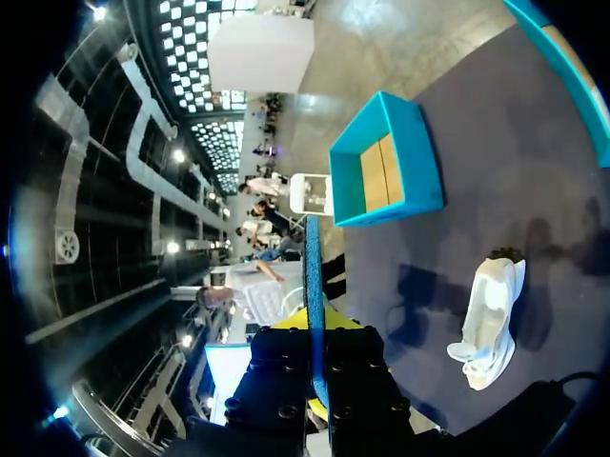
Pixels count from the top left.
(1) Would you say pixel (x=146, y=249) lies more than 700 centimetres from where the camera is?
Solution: No
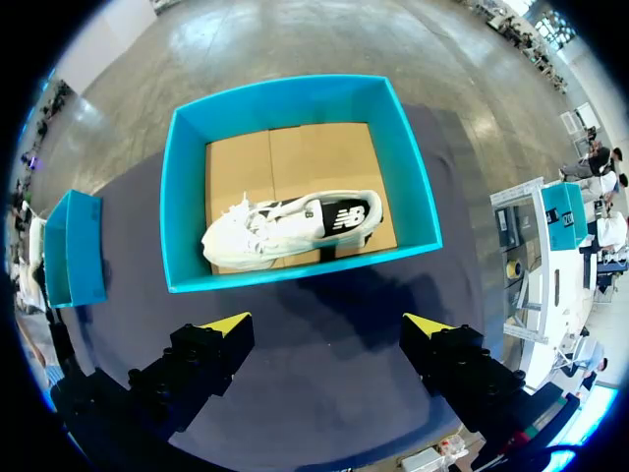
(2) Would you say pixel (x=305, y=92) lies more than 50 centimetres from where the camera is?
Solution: No
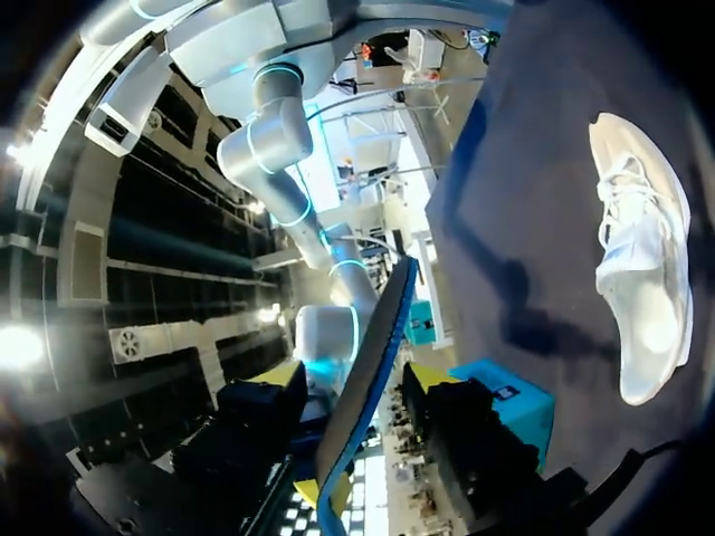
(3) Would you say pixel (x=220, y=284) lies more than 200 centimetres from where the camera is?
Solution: Yes
